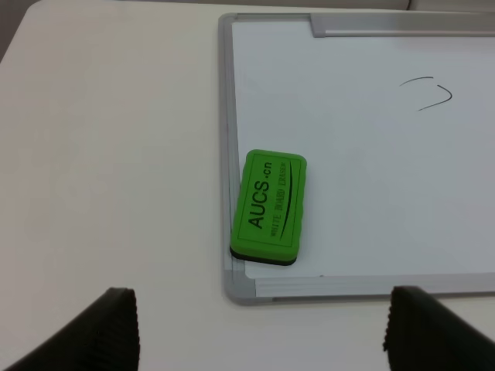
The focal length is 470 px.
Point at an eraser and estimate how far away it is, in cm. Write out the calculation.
Position in the image: (268, 207)
Endpoints: (238, 203), (302, 211)
Apparent size = √((302 - 238)² + (211 - 203)²) = 64 px
True size ≈ 5.6 cm
Distance from the camera = focal length · true size / apparent size = 470 · 5.6 / 64 = 41.1 cm
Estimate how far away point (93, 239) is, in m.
0.41
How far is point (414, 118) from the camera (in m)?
0.51
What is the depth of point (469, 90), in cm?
54.0
